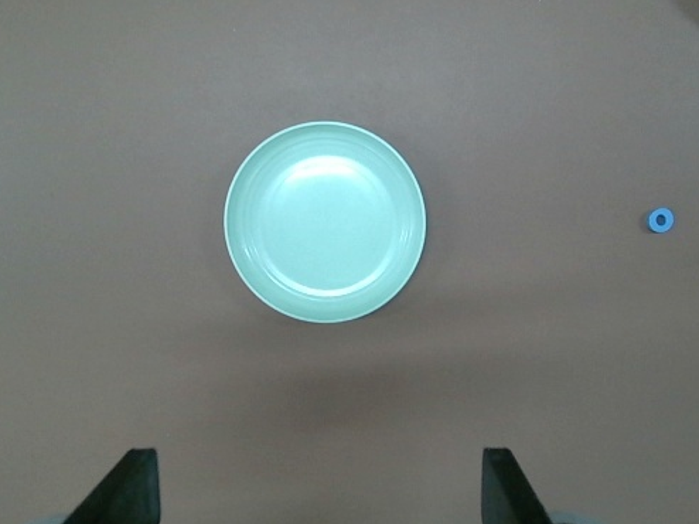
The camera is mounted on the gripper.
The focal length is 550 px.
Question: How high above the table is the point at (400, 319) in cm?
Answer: 0.0

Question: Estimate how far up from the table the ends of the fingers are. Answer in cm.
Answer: 40.8

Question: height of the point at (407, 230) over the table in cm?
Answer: 1.6

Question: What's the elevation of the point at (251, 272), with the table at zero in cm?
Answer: 2.0

